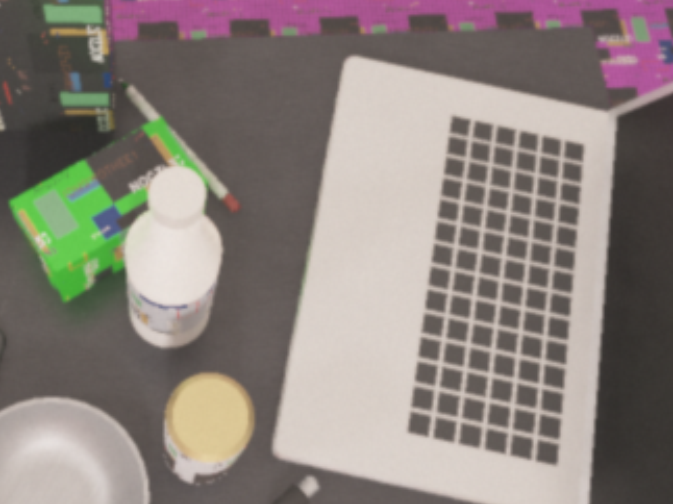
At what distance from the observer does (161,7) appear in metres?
1.67

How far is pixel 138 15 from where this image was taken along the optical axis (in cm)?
165.2

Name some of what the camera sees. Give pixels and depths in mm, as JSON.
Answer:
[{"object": "plug", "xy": [292, 500], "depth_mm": 679}, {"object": "bowl", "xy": [46, 502], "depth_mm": 661}, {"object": "bottle", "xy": [171, 261], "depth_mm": 561}, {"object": "can", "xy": [207, 427], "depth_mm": 569}]

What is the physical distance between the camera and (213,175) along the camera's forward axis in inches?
29.90

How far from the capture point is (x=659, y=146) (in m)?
0.77

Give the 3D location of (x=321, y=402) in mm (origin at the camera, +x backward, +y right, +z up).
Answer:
(-711, -11, -110)

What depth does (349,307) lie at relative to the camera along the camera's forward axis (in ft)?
2.42

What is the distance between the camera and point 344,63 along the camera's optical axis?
2.653ft

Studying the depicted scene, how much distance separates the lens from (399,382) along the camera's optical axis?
0.73m

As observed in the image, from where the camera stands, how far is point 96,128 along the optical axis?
75.4 centimetres

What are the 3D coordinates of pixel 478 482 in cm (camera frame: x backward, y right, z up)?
(-71.4, 10.0, -16.4)
